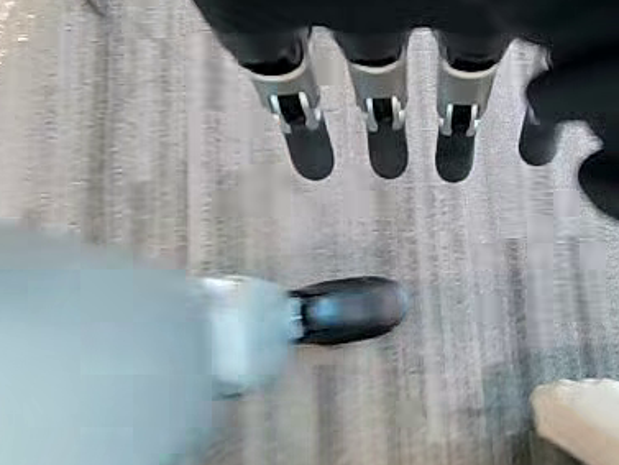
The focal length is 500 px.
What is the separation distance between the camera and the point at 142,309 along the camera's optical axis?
18.2 cm

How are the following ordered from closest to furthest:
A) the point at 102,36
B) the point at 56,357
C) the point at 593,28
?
the point at 593,28, the point at 56,357, the point at 102,36

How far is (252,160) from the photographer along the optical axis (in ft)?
1.986

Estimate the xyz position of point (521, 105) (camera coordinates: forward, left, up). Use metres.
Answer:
(0.548, -0.249, 0.150)

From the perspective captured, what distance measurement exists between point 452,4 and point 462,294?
502 mm

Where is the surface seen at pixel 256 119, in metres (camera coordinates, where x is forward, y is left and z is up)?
(0.611, 0.060, 0.136)

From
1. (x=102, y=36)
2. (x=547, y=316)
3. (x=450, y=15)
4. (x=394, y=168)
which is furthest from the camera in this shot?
(x=102, y=36)

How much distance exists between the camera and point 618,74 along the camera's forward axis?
0.174 ft

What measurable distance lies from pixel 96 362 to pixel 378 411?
45.1 cm

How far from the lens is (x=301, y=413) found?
1.875 feet

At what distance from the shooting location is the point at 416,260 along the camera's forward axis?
0.556m

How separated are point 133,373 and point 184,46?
0.558 metres

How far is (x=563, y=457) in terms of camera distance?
0.510m

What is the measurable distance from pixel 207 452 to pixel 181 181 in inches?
11.90

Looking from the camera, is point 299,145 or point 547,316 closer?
point 299,145

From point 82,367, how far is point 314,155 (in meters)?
0.090

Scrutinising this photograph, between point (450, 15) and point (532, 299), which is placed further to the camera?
point (532, 299)

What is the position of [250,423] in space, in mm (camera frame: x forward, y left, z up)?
(581, 60, -207)

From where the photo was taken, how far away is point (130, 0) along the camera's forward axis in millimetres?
678

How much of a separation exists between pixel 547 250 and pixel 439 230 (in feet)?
0.414

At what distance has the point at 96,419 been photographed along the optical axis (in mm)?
154

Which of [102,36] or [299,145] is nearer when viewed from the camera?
[299,145]

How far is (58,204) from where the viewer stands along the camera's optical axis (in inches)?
25.71
